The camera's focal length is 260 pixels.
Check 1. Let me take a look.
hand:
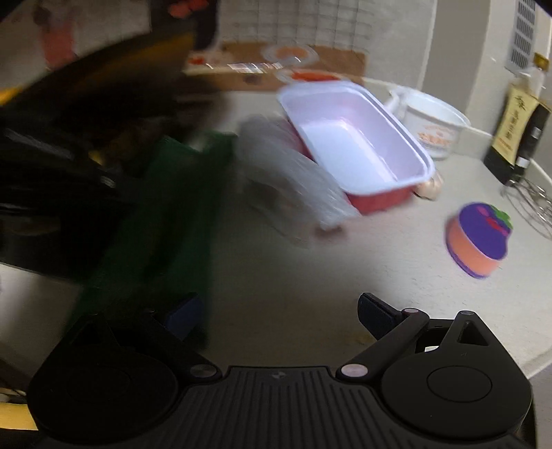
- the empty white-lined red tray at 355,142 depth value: 11.9in
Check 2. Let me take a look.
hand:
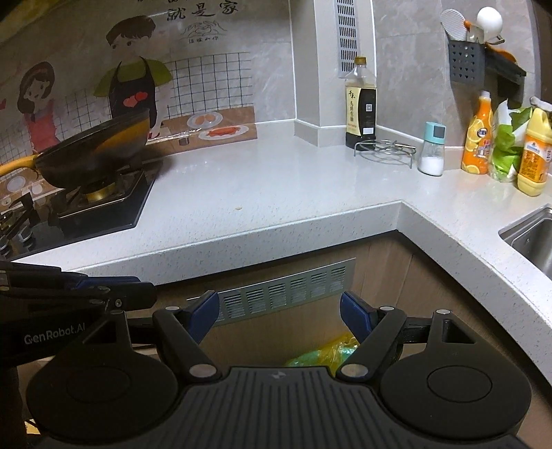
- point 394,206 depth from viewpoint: 15.5in
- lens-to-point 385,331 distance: 2.9in
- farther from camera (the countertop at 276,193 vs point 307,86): Point 307,86
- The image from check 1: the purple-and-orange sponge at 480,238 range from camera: 7.6in
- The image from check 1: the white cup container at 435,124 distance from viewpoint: 11.7in
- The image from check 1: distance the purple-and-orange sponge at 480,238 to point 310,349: 7.5in
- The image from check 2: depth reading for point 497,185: 18.3in
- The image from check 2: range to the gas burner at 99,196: 18.9in
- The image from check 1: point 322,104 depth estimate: 11.5in
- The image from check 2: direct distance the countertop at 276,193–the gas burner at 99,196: 16.1in
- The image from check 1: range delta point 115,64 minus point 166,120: -8.6in
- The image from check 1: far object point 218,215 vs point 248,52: Point 248,52
